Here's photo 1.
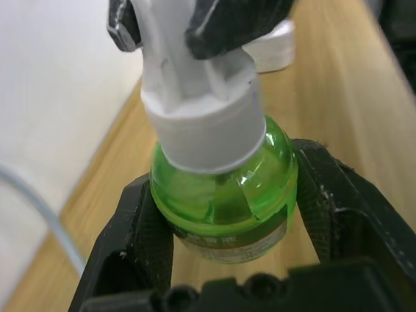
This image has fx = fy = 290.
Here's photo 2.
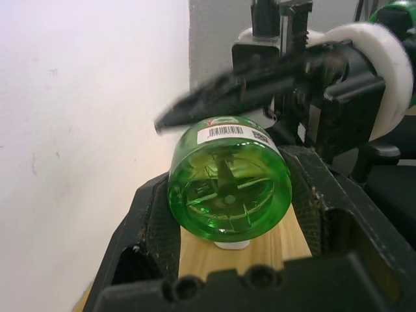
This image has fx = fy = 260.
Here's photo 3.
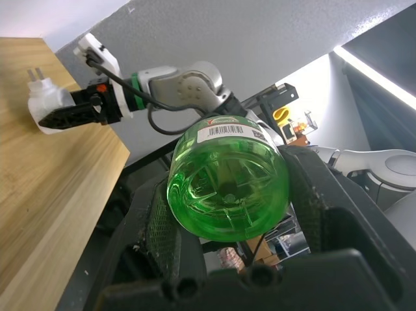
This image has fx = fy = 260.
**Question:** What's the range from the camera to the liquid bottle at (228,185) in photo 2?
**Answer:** 91 mm

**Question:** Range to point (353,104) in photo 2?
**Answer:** 114 mm

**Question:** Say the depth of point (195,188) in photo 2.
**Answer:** 90 mm

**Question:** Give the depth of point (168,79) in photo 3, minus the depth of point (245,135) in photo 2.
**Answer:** 258 mm

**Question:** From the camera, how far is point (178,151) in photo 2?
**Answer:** 95 mm

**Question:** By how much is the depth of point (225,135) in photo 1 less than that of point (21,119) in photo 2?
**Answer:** 117 mm

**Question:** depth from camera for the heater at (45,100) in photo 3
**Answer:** 316 mm

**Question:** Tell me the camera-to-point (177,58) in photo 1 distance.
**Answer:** 59 mm

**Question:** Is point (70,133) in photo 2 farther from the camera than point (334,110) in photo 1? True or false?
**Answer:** false

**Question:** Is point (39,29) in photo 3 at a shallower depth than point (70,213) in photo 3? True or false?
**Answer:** false

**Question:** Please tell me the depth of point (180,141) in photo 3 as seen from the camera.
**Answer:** 103 mm

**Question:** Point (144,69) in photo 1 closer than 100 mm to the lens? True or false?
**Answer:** true

